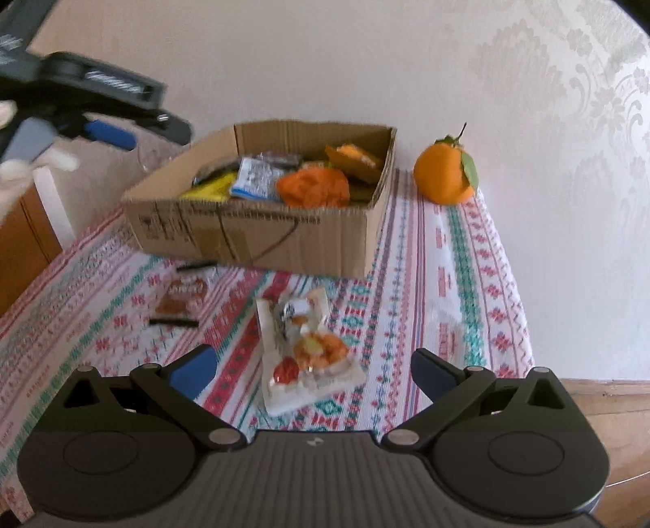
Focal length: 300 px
**Question:** How far from the camera would you say the leaf @ x=469, y=169 is (mm)?
**Answer:** 314 millimetres

**Question:** Distance from the cardboard box @ x=252, y=236 to the brown snack pack @ x=183, y=297 (mm)?
**Answer:** 81 millimetres

**Question:** How far off is the spot at pixel x=114, y=341 from whoever took this picture (mm)?
**Answer:** 213 millimetres

**Question:** What's the range from the camera to the brown snack pack @ x=183, y=297 (mm)?
**Answer:** 245 millimetres

**Question:** Going by depth from the camera, is the white snack pack @ x=309, y=345 the nearer one relative to the cardboard box @ x=252, y=236?
**Answer:** yes

**Question:** Depth estimate for the spot at pixel x=108, y=208, please. (Unit: mm)
**Answer:** 669 millimetres

